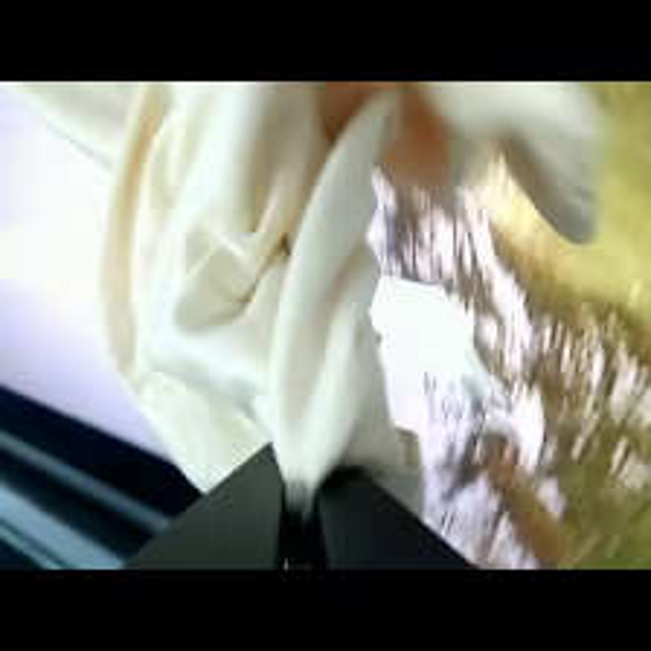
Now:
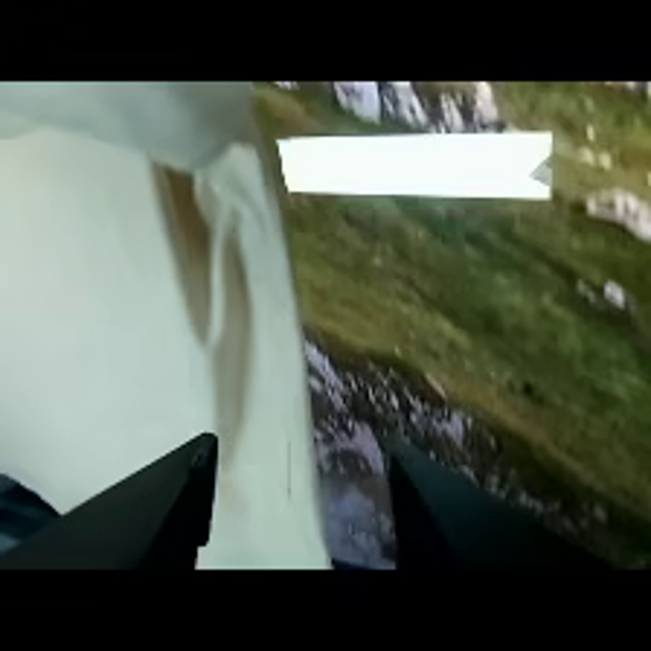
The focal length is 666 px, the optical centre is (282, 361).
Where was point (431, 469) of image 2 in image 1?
on the gripper
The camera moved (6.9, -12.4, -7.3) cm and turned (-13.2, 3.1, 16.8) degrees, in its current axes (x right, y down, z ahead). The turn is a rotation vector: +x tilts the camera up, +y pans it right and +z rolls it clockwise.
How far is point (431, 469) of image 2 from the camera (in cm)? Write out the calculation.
Match in image 1: it moves with the camera, so can't triangulate
Estimated depth ≈ 17.0 cm
